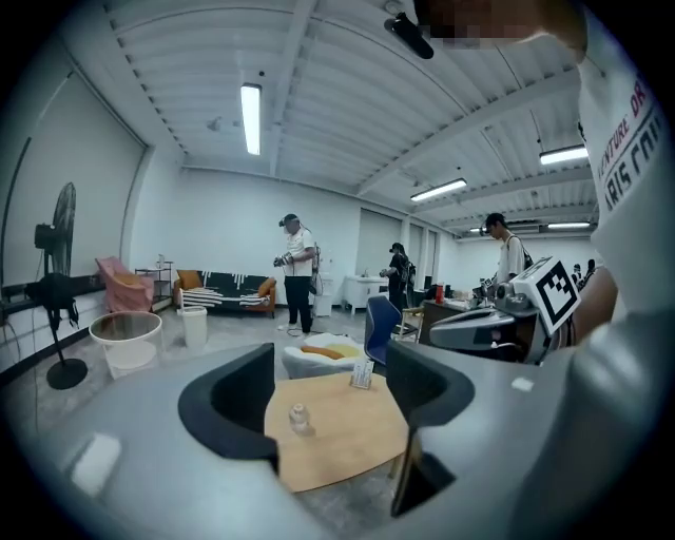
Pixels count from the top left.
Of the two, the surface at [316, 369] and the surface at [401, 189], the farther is the surface at [401, 189].
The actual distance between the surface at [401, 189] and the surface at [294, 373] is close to 4.06 m.
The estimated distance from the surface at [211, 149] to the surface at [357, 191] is 3.25 m.
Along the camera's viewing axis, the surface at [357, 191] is 3.65 m out.
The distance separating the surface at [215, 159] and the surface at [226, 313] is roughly 3.03 m.
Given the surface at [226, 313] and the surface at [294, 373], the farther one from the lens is the surface at [226, 313].
